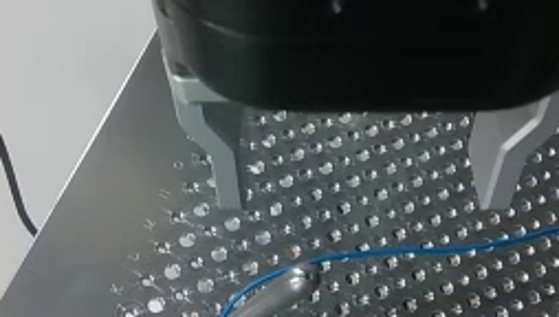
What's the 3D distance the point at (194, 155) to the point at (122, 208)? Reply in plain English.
roughly 5.3 centimeters
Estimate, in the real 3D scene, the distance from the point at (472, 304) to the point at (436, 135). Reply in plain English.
Approximately 11.5 centimeters.
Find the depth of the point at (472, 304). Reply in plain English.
It's about 41.6 centimeters away.
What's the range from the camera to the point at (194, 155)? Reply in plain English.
Roughly 39.8 centimeters.
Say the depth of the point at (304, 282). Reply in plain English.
About 22.7 centimeters from the camera.
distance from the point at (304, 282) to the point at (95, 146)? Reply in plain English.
19.9 centimeters or so.
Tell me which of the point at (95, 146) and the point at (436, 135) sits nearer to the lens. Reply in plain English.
I'd say the point at (95, 146).
